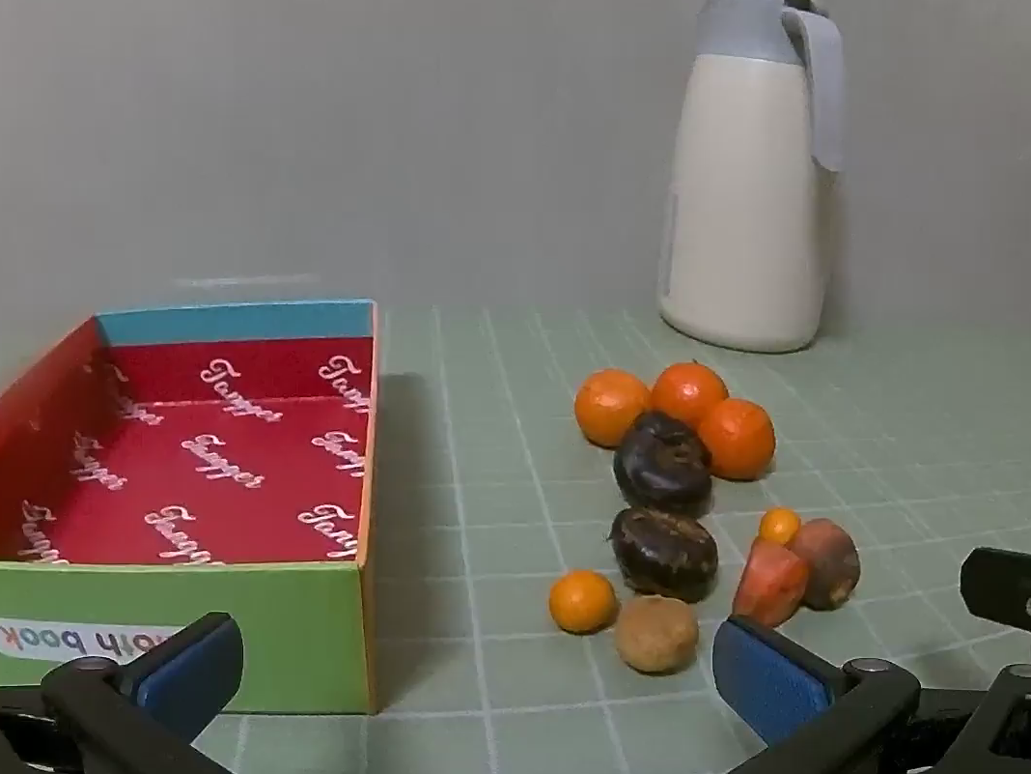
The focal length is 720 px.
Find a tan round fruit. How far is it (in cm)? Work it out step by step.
Location: (654, 631)
Endpoints: (656, 595), (656, 673)
Apparent size = 673 - 595 = 78 px
Physical size ≈ 2.5 cm
Distance = focal length * physical size / apparent size = 720 * 2.5 / 78 = 23.1 cm
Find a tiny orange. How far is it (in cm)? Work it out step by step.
Location: (585, 605)
Endpoints: (548, 602), (617, 602)
Apparent size = 617 - 548 = 69 px
Physical size ≈ 2.3 cm
Distance = focal length * physical size / apparent size = 720 * 2.3 / 69 = 24.0 cm
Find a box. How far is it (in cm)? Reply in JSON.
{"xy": [178, 465], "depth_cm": 32.7}
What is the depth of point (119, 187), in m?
0.533
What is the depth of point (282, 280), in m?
0.581
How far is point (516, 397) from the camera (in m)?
0.413
